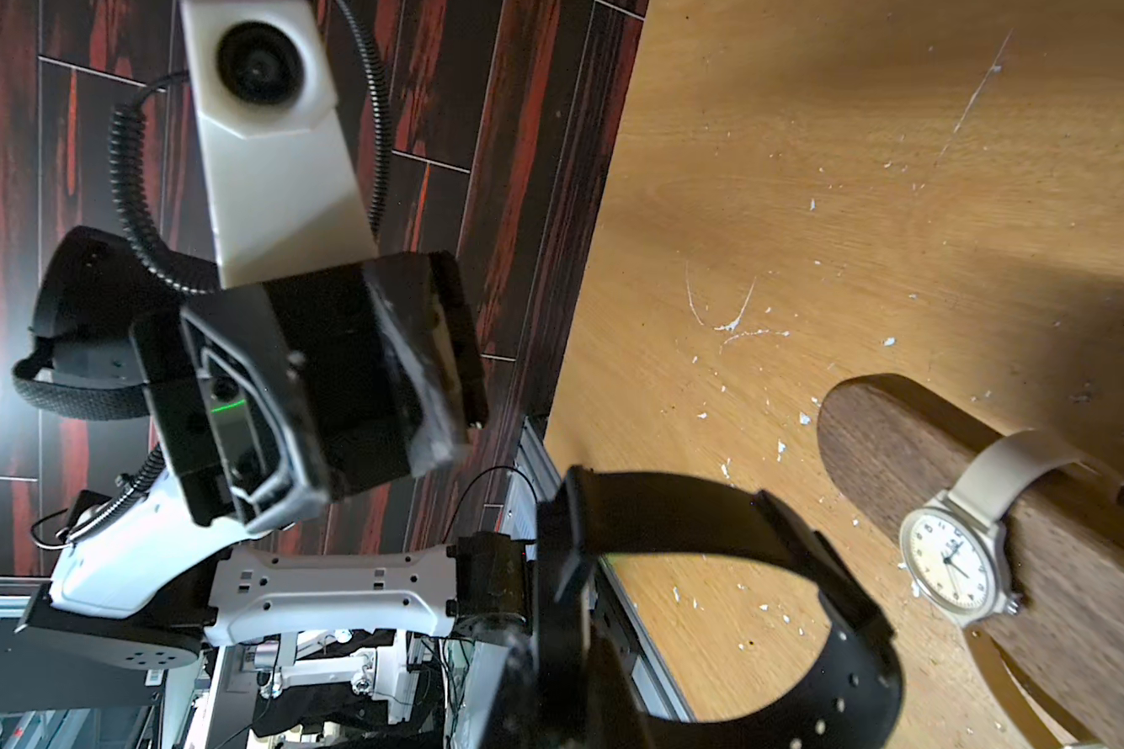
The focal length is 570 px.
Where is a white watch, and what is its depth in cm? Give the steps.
Position in the image: (951, 533)
Endpoints: (941, 610), (1018, 432)
Apparent size = √((1018 - 941)² + (610 - 432)²) = 194 px
Physical size ≈ 5.6 cm
Distance = focal length × physical size / apparent size = 570 × 5.6 / 194 = 16.5 cm
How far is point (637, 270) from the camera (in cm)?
57.9
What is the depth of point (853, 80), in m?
0.349
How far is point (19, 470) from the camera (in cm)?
69.6
